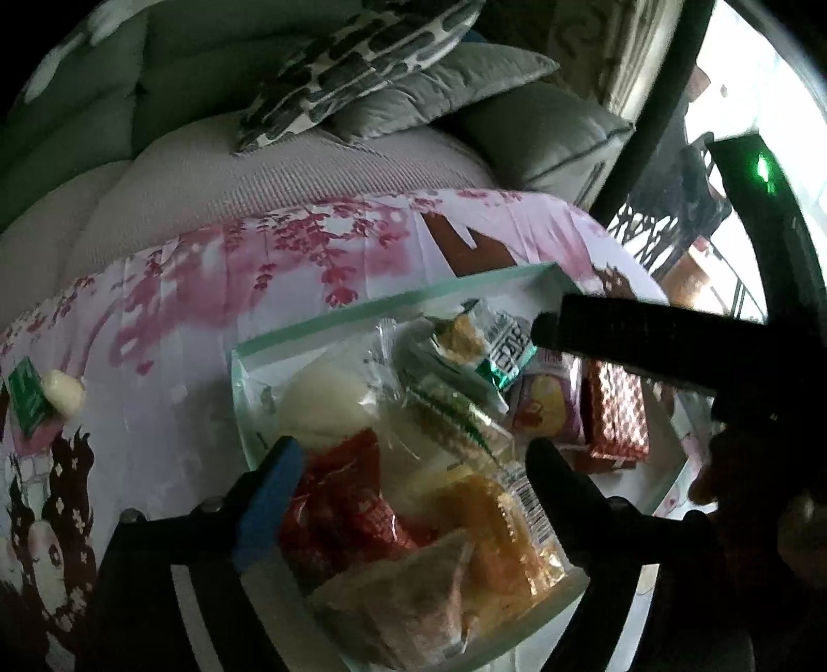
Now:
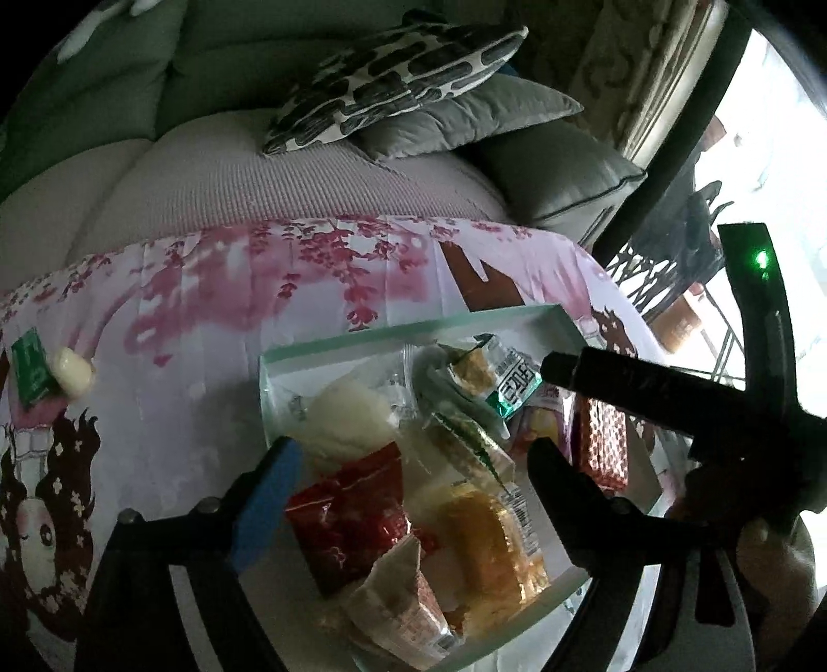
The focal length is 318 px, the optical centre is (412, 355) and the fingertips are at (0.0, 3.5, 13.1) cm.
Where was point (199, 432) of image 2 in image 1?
[183, 435]
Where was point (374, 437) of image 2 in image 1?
[349, 423]
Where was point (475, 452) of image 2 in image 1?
[463, 429]
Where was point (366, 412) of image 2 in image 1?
[339, 396]
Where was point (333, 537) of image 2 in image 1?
[308, 537]
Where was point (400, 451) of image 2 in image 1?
[378, 436]
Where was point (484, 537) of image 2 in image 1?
[485, 527]
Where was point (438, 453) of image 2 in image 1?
[420, 434]
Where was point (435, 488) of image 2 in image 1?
[428, 474]
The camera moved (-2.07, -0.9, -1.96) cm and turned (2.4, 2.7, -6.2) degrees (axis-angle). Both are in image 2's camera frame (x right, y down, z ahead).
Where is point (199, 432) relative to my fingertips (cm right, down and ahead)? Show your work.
Same point in image 1: (183, 435)
Lens distortion: too large to triangulate
Depth by eye ≈ 17.5 cm
Right of the camera ≈ -14.3 cm
Down from the camera ≈ 5.2 cm
Offset = (right, down, depth) - fingertips = (-14.3, 5.2, 17.5) - (0.0, 3.5, 13.1) = (-14.3, 1.7, 4.4) cm
Would closing now pinch that exact spot? no
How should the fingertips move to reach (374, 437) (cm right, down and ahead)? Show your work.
Same point in image 1: (349, 423)
Lens distortion: small
With the camera's turn undone = (349, 423) rotated by (-2.4, -2.7, 6.2) degrees = (325, 430)
Disparity in x = 325 - 374 = -49 px
Pixels from centre = 325 - 412 = -87 px
Depth = (focal length · move right - pixels from centre · move ahead) / disparity = (318 · (-2.07) - (-87) · (-1.96)) / (-49) = (-658.26 - 170.52) / (-49) = -828.78 / (-49) = 16.9 cm
Right of the camera ≈ -2.1 cm
Down from the camera ≈ 4.5 cm
Offset = (right, down, depth) - fingertips = (-2.1, 4.5, 16.9) - (0.0, 3.5, 13.1) = (-2.1, 1.0, 3.8) cm
Would closing now pinch that exact spot? no
